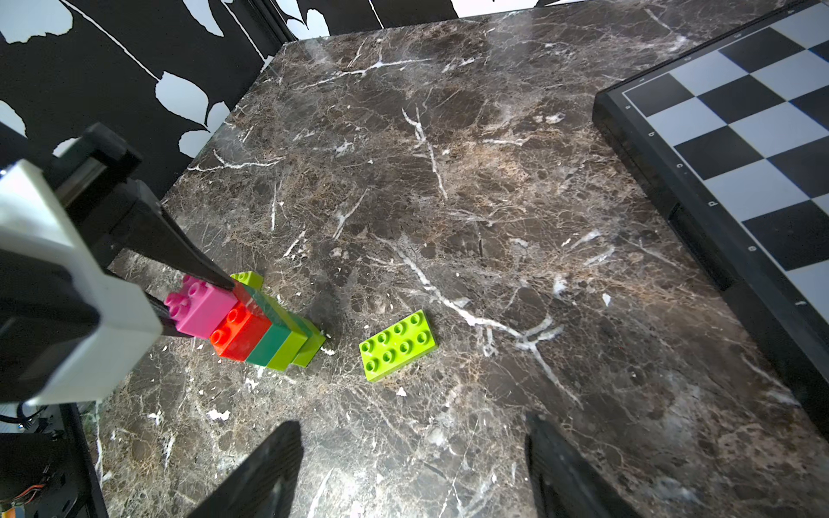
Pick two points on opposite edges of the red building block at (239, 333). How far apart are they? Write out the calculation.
Physical size ≈ 2.6 cm
Edge pixels: (224, 321), (255, 346)
Size in pixels = √((255 - 224)² + (346 - 321)²) = 40 px
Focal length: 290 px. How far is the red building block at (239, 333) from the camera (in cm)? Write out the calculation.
Distance = focal length · physical size / size in pixels = 290 · 2.6 / 40 = 18.9 cm
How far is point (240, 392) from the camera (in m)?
0.297
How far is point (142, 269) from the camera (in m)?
0.483
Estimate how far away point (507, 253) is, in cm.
24.7
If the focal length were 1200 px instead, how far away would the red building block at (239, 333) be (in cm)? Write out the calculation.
Distance = focal length · physical size / size in pixels = 1200 · 2.6 / 40 = 78.0 cm
